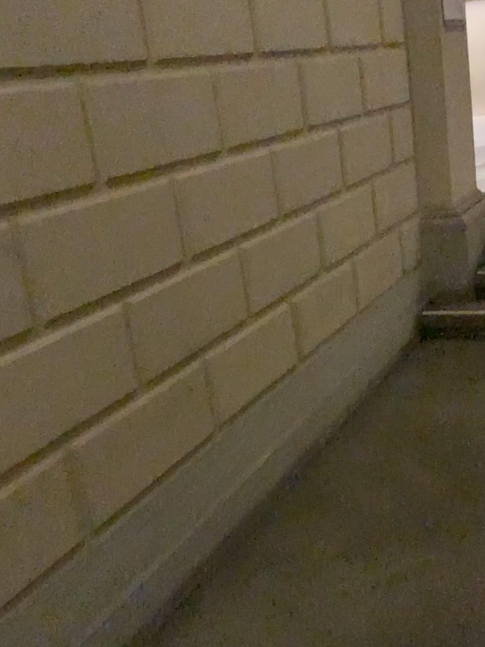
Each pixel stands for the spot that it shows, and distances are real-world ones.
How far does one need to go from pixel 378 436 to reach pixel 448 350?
3.30ft

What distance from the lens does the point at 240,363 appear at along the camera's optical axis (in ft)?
9.55

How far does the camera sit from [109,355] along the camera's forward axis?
2.27m

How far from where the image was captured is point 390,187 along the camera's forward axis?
13.9ft

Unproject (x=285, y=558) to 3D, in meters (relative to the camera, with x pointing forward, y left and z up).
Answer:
(2.61, -0.13, -0.72)

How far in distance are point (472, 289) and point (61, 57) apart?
308 centimetres

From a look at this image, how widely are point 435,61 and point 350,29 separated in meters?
0.95

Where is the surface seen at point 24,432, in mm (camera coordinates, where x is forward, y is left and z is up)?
(1973, 490, -246)

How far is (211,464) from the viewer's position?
2.70m

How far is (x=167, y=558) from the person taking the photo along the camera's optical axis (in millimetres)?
2413

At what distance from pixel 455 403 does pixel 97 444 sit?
186 cm

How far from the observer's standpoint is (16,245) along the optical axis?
197cm

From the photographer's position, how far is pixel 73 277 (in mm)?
2150

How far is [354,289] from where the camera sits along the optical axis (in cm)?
383

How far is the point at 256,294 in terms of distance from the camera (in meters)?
3.02

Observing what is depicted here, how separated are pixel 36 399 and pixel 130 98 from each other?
87 cm

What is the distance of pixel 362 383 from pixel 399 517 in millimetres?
1109

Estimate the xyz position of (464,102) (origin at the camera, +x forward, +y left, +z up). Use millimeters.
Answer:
(4714, -1220, 1216)
